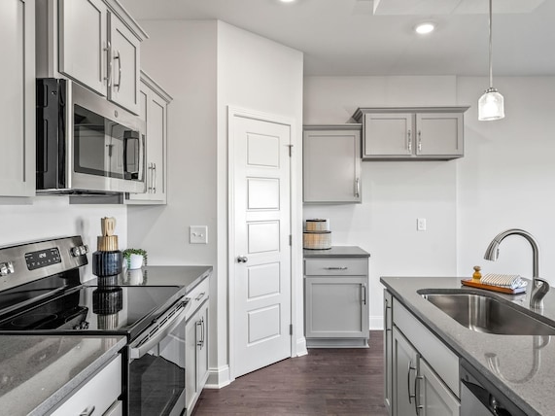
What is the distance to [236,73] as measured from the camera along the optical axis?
3002mm

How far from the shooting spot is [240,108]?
9.80 feet

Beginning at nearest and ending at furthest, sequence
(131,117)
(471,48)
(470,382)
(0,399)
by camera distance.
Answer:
(0,399), (470,382), (131,117), (471,48)

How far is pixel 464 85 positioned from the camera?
4270mm

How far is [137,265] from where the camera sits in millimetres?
2684

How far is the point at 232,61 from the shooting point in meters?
2.98

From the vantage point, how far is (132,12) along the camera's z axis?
2808 mm

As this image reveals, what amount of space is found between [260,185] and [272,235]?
1.40 feet

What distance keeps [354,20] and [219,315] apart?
2377 millimetres

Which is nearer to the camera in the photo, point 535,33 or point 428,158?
point 535,33

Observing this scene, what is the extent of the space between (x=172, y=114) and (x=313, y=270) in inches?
70.5

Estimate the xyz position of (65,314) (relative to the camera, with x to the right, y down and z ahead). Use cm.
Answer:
(-84, 42, 158)

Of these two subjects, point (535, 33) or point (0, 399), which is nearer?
point (0, 399)

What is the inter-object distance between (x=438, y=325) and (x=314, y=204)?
9.08 ft

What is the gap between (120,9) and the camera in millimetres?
1868

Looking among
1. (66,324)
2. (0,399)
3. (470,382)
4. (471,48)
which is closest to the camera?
(0,399)

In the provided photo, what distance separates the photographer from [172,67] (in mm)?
2902

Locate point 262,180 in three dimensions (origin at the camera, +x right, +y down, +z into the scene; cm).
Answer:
(-12, -22, 316)

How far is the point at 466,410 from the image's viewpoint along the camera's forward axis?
48.6 inches

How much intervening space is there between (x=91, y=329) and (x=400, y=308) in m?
1.40

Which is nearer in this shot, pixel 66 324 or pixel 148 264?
pixel 66 324

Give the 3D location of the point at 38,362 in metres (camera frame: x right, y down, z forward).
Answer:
(-0.65, 0.42, 1.08)

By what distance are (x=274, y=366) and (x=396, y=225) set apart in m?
1.97
